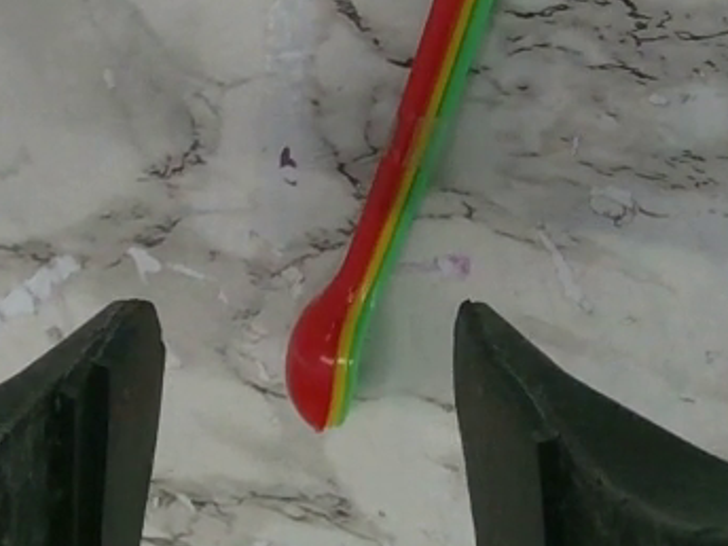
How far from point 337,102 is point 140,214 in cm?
5.5

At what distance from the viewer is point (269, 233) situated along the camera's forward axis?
0.19 m

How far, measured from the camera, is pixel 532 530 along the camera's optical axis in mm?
87

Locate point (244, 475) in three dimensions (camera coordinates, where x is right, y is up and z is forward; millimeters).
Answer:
(-30, -51, 236)

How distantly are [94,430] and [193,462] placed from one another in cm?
13.6

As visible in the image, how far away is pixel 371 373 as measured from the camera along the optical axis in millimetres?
204

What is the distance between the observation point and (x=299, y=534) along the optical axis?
0.796 ft

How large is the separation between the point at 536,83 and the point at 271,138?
52 mm

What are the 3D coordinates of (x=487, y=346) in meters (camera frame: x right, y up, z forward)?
(0.016, -0.009, 0.120)

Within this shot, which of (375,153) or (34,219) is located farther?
(34,219)

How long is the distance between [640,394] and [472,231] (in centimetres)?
4.9

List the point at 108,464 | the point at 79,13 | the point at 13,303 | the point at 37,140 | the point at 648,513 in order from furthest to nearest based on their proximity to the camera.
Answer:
1. the point at 13,303
2. the point at 37,140
3. the point at 79,13
4. the point at 108,464
5. the point at 648,513

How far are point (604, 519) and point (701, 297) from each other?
116 mm

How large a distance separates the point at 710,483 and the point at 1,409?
7.1 centimetres

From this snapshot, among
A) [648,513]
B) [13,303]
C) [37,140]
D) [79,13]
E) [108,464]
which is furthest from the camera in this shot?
[13,303]

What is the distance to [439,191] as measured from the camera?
0.571 feet

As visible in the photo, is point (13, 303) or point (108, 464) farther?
point (13, 303)

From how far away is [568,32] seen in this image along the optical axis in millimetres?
151

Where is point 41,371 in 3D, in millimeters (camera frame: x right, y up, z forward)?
(-39, -12, 112)

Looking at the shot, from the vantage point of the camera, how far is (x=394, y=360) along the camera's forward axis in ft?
0.66

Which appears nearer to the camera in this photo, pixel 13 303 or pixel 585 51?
pixel 585 51

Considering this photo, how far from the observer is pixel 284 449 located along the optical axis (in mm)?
227

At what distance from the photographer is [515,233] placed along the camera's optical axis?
0.17 m
